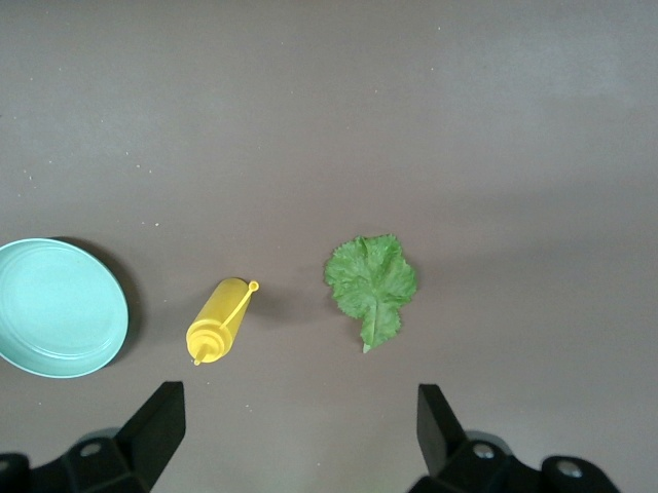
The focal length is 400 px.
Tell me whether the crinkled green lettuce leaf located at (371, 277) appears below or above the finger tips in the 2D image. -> Above.
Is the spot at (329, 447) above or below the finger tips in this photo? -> Below.
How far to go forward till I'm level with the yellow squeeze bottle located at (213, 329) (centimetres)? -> ~23.7 cm.
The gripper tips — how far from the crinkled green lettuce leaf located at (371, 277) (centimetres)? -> ~38.0 cm.
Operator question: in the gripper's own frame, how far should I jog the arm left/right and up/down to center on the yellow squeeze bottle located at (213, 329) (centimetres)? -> 10.7 cm to the left, 5.0 cm down.
